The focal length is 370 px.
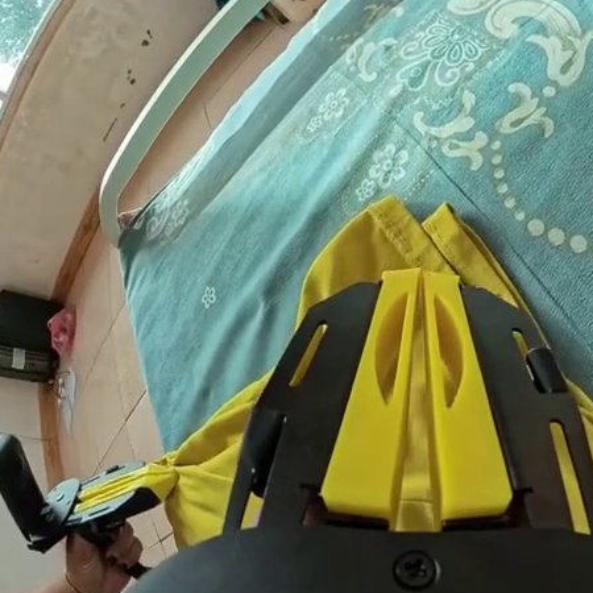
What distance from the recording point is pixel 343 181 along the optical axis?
1.202ft

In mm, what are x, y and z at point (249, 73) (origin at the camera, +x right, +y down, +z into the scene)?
(-374, -1371, 2109)

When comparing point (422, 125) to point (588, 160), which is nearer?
point (588, 160)

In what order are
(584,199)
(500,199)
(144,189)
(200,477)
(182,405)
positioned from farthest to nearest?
(144,189)
(182,405)
(200,477)
(500,199)
(584,199)

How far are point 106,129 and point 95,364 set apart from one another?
190.6 centimetres

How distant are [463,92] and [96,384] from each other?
10.660 ft

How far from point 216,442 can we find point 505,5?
22.30 inches

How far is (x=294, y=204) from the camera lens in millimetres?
414

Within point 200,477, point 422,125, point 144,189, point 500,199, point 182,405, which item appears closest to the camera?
point 500,199

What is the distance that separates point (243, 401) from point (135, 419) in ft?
7.163

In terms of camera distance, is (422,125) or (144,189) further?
(144,189)

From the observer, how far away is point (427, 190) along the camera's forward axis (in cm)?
30.1

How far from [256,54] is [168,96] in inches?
80.52

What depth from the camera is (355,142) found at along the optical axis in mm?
370

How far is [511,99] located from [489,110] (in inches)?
0.91

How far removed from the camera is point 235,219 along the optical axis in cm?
48.5

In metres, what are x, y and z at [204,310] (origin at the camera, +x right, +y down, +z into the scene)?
(-0.121, 0.018, 0.490)

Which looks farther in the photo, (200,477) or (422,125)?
(200,477)

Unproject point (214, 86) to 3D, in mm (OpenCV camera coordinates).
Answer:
(-669, -1449, 2410)

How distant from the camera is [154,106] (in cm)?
52.1

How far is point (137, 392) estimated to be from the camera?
2.235 meters

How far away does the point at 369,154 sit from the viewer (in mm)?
353

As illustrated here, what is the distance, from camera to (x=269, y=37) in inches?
82.25
